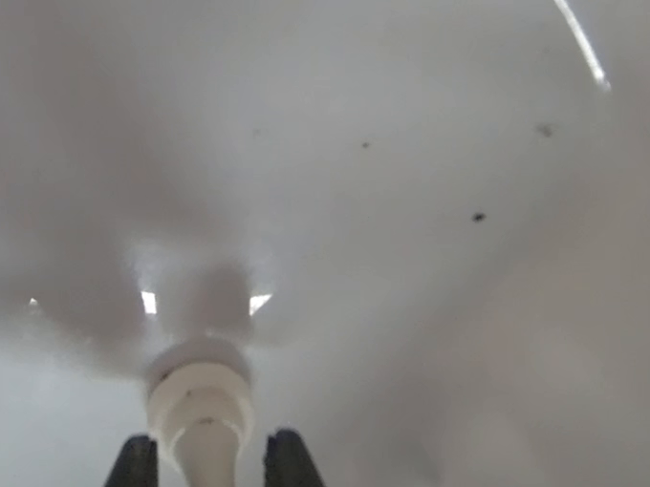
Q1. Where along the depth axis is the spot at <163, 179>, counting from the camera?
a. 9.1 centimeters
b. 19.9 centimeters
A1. a

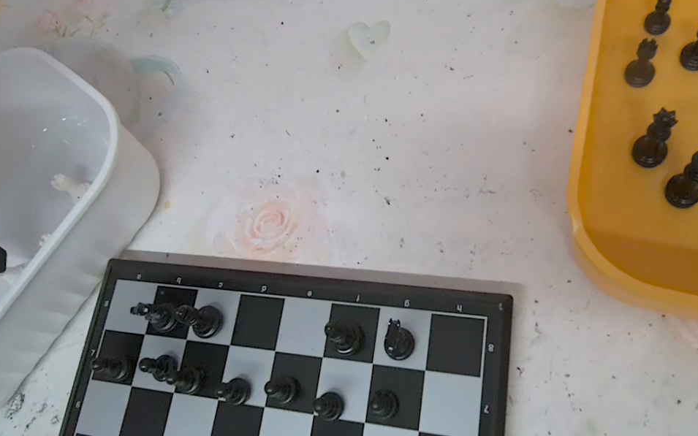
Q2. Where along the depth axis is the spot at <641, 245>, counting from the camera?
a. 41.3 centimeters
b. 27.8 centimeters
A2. b

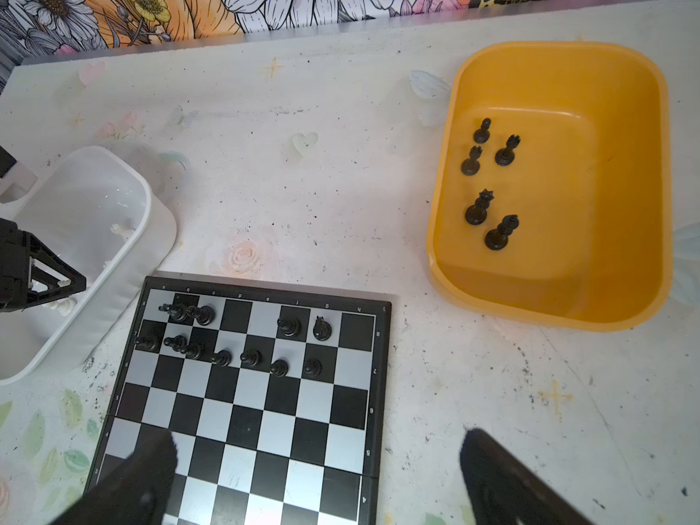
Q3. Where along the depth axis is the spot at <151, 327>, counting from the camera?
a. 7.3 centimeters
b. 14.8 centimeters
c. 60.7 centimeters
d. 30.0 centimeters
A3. d

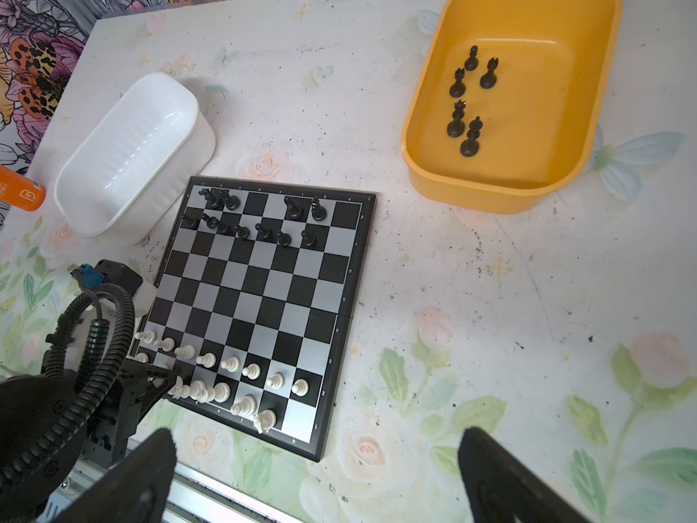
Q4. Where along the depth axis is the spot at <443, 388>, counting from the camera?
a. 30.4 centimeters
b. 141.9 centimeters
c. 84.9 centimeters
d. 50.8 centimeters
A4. a

